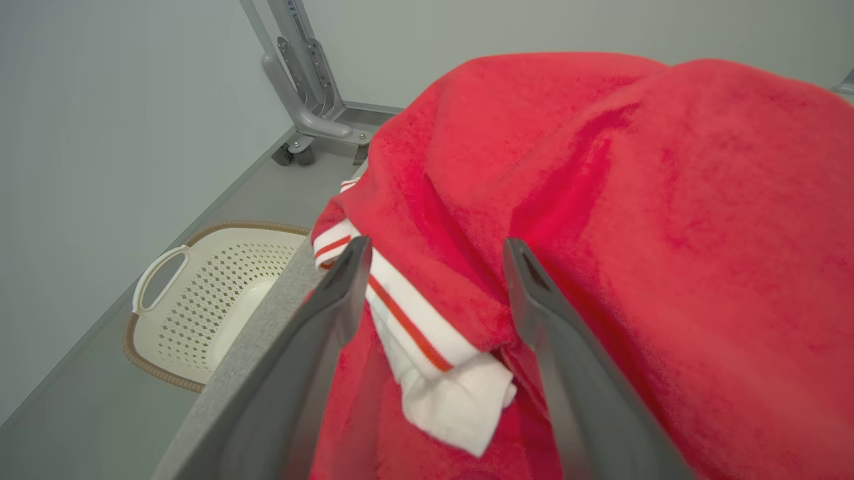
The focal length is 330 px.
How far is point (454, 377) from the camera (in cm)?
10.5
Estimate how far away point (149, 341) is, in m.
0.449
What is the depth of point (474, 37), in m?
0.619
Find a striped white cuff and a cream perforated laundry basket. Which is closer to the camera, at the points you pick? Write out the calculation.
Striped white cuff: at (427, 347), depth ≈ 10.2 cm
Cream perforated laundry basket: at (199, 300), depth ≈ 53.7 cm
Compare the depths: 10.2 < 53.7
Closer: striped white cuff
